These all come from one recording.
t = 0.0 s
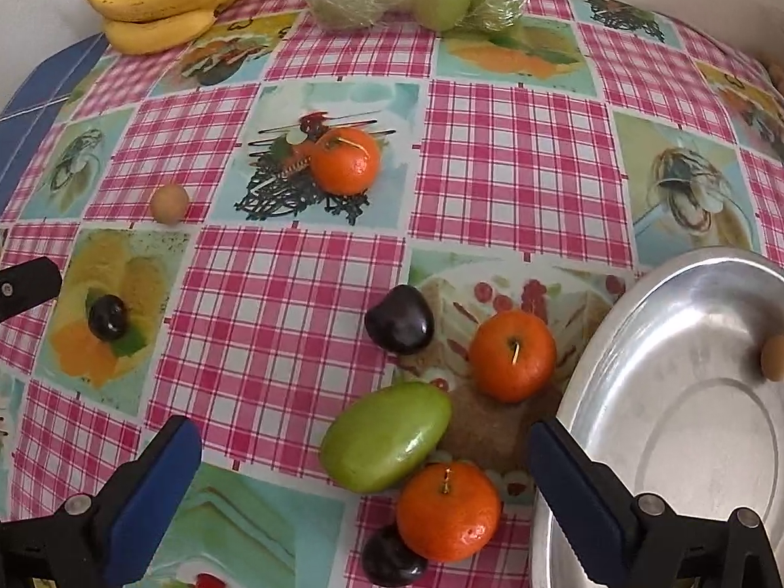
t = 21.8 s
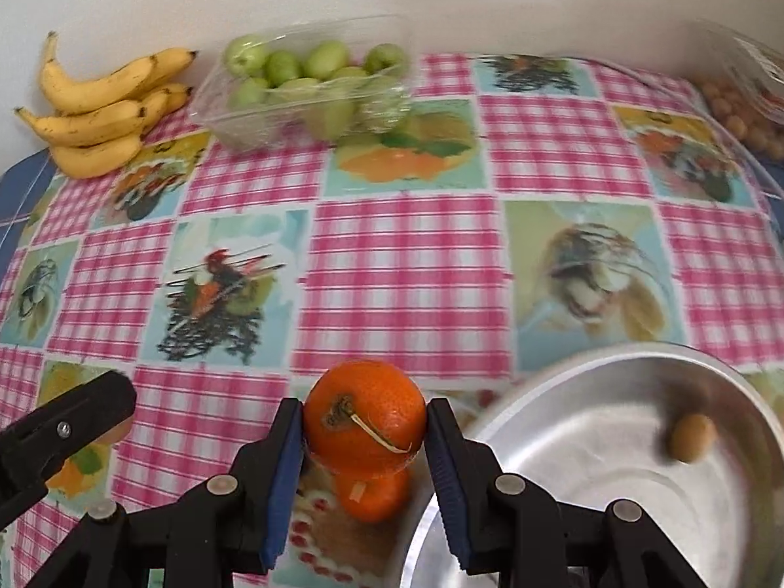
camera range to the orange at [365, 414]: 10 centimetres
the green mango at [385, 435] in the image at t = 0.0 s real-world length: 5 centimetres
